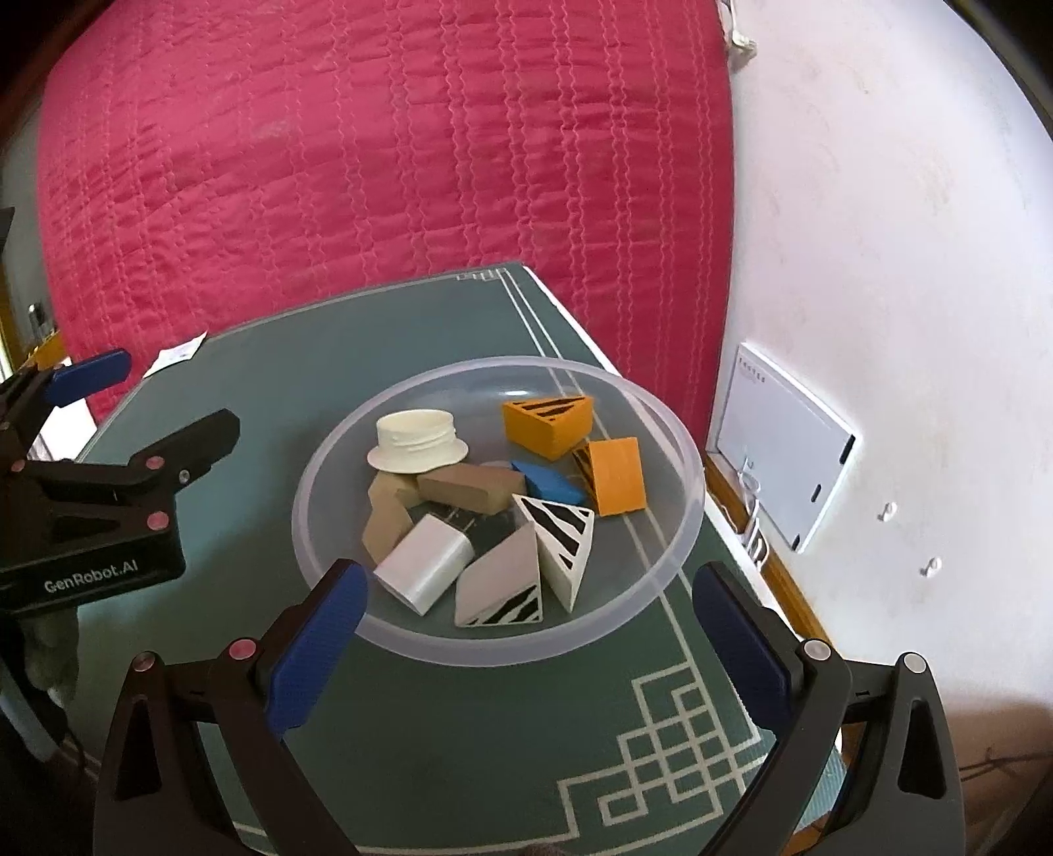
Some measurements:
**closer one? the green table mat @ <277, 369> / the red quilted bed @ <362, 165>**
green table mat

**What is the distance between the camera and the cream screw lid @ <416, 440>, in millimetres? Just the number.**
225

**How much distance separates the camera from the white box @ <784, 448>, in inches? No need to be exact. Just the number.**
30

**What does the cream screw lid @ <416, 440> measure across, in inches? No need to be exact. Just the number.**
2

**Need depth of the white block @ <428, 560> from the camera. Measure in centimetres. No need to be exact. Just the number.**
18

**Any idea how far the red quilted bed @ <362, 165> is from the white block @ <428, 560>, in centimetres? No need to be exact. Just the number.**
71

